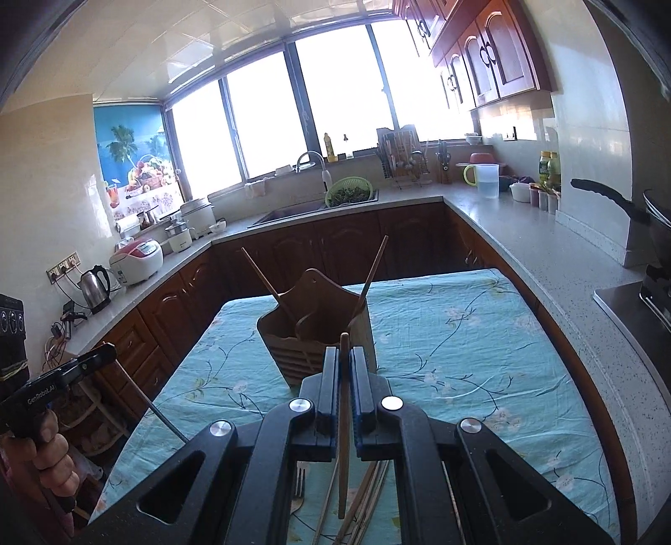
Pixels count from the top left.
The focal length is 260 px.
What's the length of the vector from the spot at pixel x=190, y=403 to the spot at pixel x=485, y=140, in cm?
223.9 cm.
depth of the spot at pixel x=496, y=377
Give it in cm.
32.3 cm.
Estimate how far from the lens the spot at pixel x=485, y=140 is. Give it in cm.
151.8 cm.
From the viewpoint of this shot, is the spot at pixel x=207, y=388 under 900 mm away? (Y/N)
Y.
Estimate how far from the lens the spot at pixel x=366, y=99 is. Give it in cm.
158.9 cm.
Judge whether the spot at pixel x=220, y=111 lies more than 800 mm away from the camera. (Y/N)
Y.
